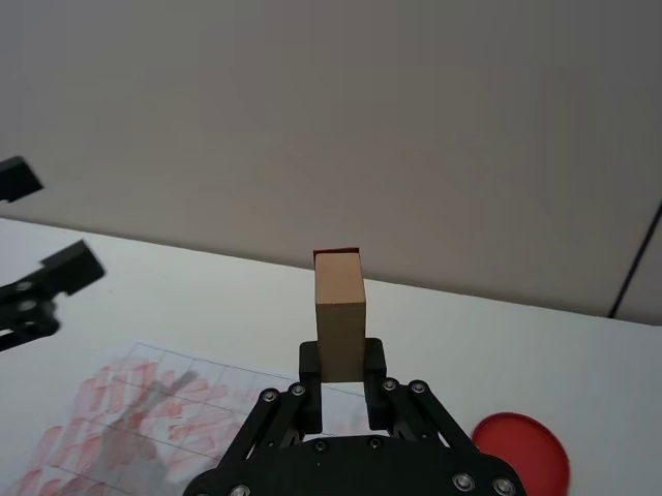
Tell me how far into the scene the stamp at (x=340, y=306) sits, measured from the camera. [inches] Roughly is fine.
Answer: 6 in.
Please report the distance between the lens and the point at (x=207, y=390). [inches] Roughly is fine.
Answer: Approximately 15 in.
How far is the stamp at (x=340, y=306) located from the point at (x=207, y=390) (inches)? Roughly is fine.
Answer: I get 11 in.
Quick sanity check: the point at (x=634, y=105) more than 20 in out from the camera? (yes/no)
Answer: no
